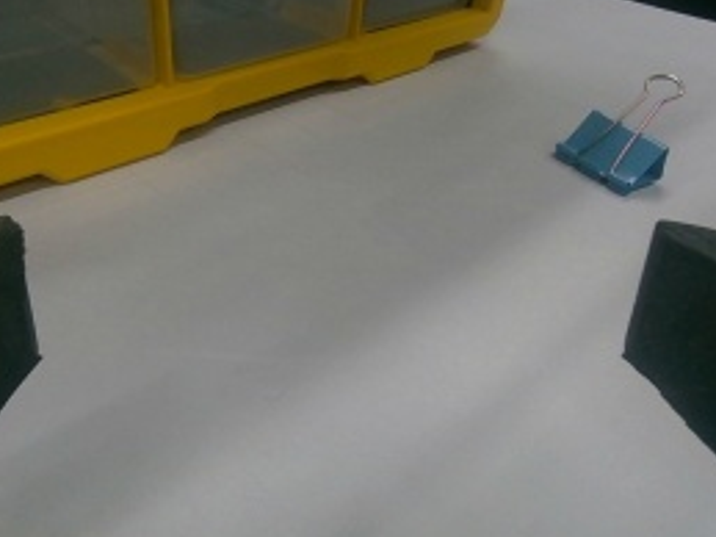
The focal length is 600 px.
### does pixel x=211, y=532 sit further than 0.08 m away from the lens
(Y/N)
Y

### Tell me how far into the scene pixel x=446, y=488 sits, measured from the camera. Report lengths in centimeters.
15.3

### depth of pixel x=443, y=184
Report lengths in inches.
11.0

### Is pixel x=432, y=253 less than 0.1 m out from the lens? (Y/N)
N

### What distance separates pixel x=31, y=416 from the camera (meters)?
0.152

